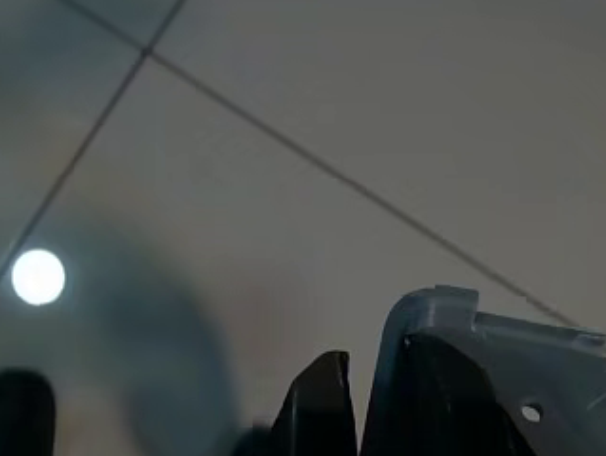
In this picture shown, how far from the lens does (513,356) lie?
0.386 ft

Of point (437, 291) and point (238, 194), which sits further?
point (238, 194)

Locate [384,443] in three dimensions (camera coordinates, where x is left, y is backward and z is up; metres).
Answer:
(-0.011, -0.101, -0.029)

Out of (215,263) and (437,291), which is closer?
(437,291)

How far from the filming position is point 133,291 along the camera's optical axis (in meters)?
0.697

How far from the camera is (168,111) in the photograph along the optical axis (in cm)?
72.0

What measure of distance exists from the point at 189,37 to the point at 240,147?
0.382 ft

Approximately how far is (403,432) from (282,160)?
0.621 metres

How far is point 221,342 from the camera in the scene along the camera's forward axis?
692 mm

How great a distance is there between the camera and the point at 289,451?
8.4cm

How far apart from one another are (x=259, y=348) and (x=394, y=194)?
7.43 inches

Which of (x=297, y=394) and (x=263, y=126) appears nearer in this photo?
(x=297, y=394)

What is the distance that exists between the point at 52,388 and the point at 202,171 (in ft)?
0.783

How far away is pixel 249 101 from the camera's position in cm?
72.2

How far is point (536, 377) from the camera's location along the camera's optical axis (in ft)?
0.379

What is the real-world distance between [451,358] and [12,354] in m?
0.662

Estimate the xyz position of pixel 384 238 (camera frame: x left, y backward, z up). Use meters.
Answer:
(-0.076, -0.709, -0.009)

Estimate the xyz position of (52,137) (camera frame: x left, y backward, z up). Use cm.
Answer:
(23.3, -71.8, 8.4)

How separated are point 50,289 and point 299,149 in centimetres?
26.2

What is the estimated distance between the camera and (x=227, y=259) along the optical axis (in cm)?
70.2

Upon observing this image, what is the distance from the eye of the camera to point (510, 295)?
70.7 cm
